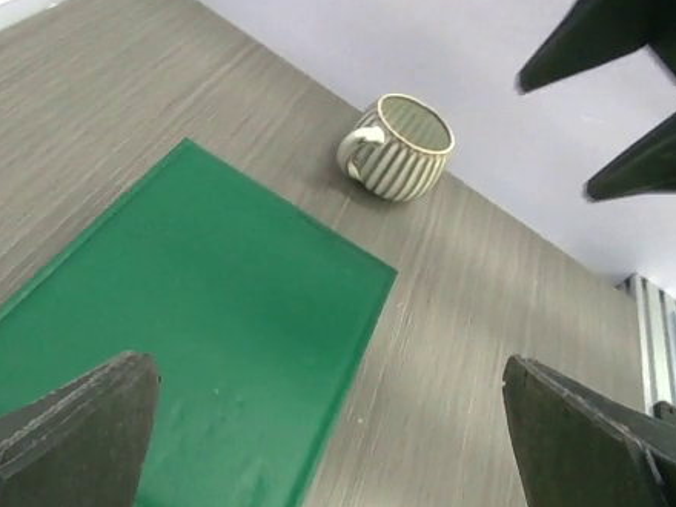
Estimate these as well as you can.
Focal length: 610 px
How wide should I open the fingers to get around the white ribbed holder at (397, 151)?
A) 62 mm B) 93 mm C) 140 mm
B
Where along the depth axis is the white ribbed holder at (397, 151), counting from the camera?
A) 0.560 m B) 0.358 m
A
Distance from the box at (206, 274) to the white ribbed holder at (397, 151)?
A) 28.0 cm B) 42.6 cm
A
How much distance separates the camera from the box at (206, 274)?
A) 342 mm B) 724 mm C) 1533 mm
A
